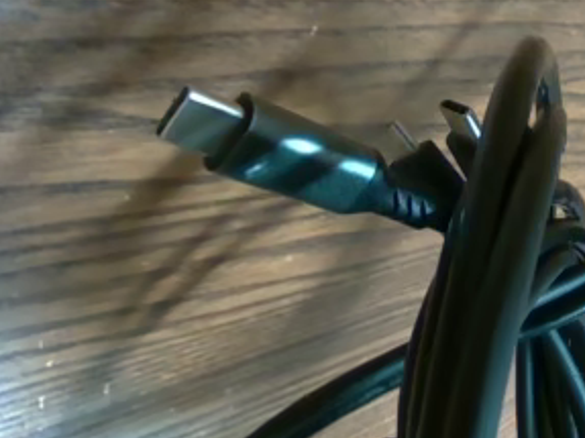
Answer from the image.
Between the silver-tipped plug near 225,131 and the surface at 100,365, which is further from where the shot was taken?
Answer: the surface at 100,365
If you stretched a string from the silver-tipped plug near 225,131 straight to the surface at 157,434, how long would it be?
Answer: 9.8 centimeters
Determine the distance from the surface at 257,326 to the surface at 359,298.
Answer: 3.3 centimeters
